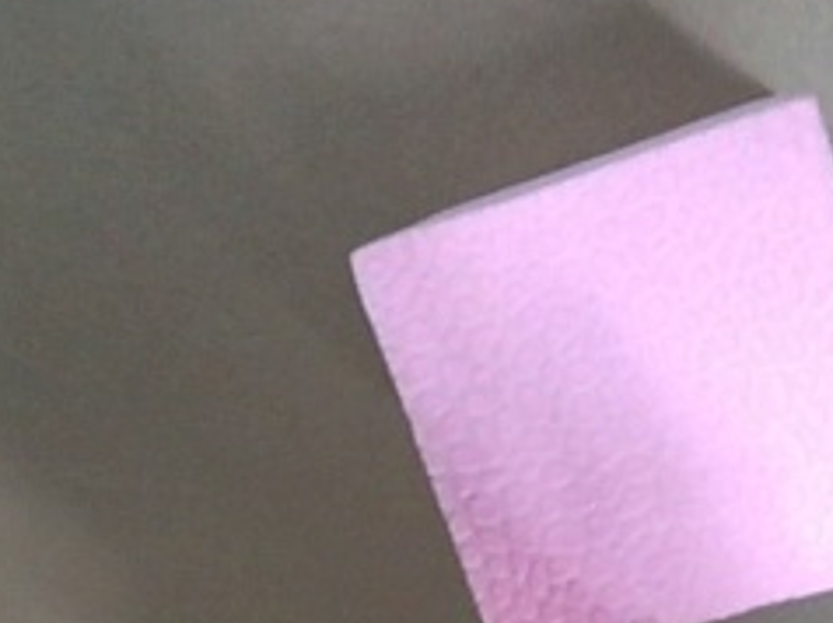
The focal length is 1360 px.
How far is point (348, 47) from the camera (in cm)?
22.2
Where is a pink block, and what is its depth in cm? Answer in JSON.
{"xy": [635, 344], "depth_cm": 16.7}
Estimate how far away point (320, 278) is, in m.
0.23
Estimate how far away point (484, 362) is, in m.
0.17
